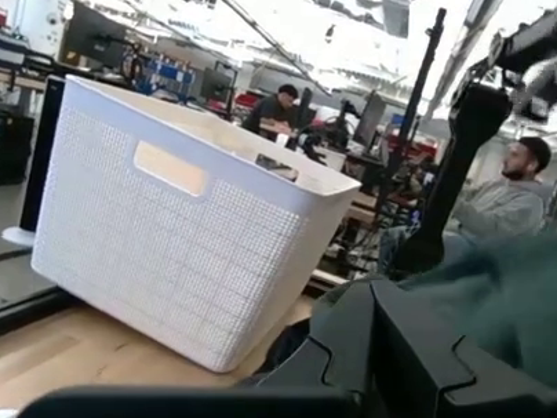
The depth gap between pixel (343, 320) and the farther pixel (152, 206) is 383 millimeters.
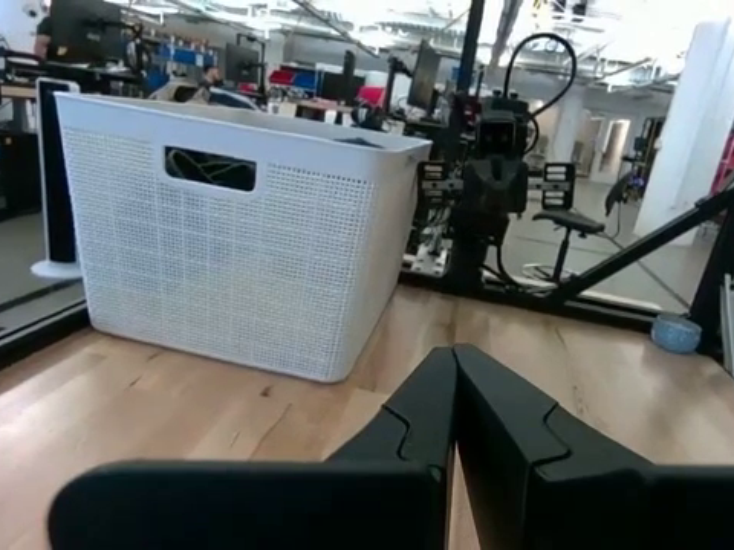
The depth gap between pixel (520, 317) and the farther pixel (19, 266) is 2163 millimeters.
